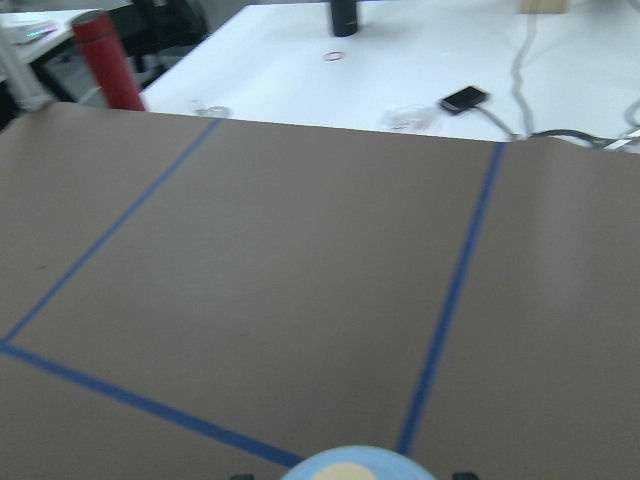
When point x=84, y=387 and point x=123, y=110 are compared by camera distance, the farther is point x=123, y=110.
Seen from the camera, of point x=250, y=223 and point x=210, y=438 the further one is point x=250, y=223.
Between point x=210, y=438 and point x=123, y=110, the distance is 61.7 centimetres.
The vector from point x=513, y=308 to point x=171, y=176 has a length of 45.5 centimetres.
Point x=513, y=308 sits 39.3 centimetres from the camera.
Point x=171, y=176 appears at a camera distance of 62.6 centimetres.
